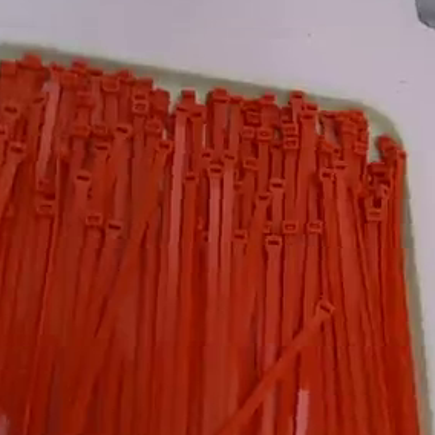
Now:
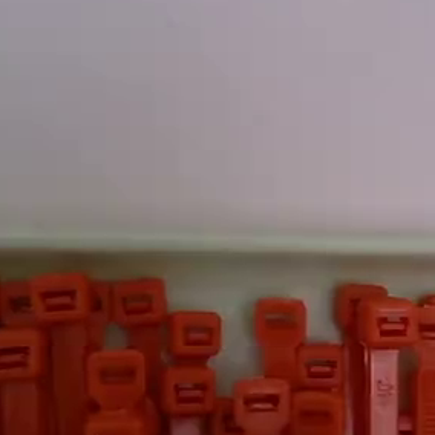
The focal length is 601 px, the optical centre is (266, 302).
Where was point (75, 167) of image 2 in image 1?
[125, 53]
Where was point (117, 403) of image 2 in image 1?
[138, 105]
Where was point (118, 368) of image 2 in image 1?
[139, 96]
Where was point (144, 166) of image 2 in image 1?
[147, 56]
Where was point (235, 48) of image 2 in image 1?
[178, 30]
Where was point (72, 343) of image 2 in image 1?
[126, 89]
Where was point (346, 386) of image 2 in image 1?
[208, 115]
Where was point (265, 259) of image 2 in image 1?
[185, 80]
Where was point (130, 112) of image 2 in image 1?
[143, 42]
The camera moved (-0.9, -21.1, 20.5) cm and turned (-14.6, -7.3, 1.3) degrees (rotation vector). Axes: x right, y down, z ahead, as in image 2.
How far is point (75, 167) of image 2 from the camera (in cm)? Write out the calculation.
Match in image 1: (125, 53)
Lens distortion: small
With the camera's turn undone = (125, 53) rotated by (14.6, 7.3, -1.3) degrees = (181, -140)
Parallax in y = -140 - 167 = -307 px
Pixels from centre = -140 - 302 = -442 px
Depth = (focal length × move down - pixels from centre × move ahead) / parallax = (601 × (-21.1) - (-442) × 20.5) / (-307) = (-12681.1 - (-9061)) / (-307) = -3620.1 / (-307) = 11.8 cm
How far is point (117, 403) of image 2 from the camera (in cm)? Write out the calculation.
Match in image 1: (138, 105)
Lens distortion: small
With the camera's turn undone = (138, 105) rotated by (14.6, 7.3, -1.3) degrees = (199, -76)
Parallax in y = -76 - 403 = -479 px
Pixels from centre = -76 - 302 = -378 px
Depth = (focal length × move down - pixels from centre × move ahead) / parallax = (601 × (-21.1) - (-378) × 20.5) / (-479) = (-12681.1 - (-7749)) / (-479) = -4932.1 / (-479) = 10.3 cm
